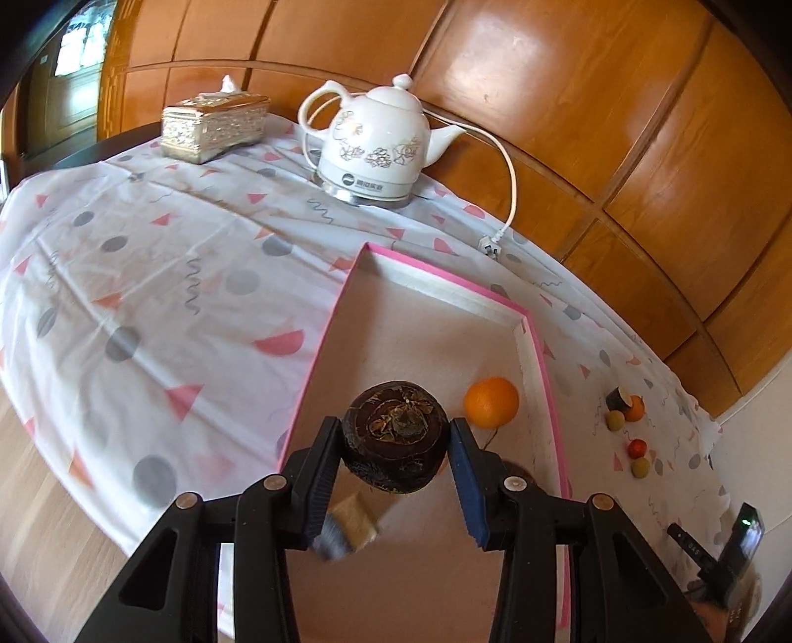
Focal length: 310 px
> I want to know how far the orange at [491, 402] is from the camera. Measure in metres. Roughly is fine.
roughly 0.20 m
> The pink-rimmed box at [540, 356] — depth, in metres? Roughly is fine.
roughly 0.26 m
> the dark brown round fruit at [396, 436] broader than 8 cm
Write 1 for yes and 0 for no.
0
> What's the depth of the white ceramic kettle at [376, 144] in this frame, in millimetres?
roughly 323 mm
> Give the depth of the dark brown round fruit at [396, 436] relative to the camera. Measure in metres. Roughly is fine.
roughly 0.10 m
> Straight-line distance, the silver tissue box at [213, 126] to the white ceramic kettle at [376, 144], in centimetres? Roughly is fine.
roughly 26 cm
